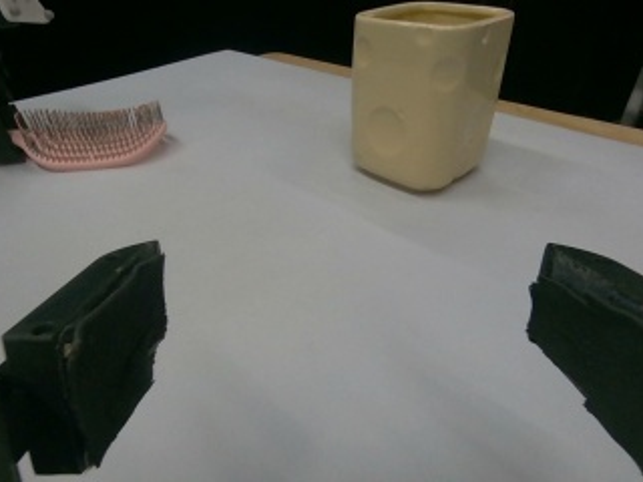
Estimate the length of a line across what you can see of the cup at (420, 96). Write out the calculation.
Actual span ≈ 9.7 cm
Endpoints: (352, 92), (496, 101)
Span in the image = √((496 - 352)² + (101 - 92)²) = 144 px
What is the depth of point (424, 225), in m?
0.276
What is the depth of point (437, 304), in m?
0.220
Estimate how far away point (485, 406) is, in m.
0.173
